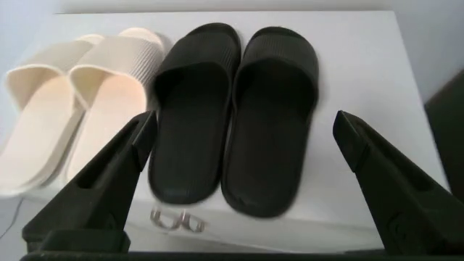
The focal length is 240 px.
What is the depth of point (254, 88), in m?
0.29
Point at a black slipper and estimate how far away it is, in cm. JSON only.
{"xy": [274, 93], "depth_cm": 28.8}
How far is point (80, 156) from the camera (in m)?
0.28
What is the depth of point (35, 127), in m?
0.31
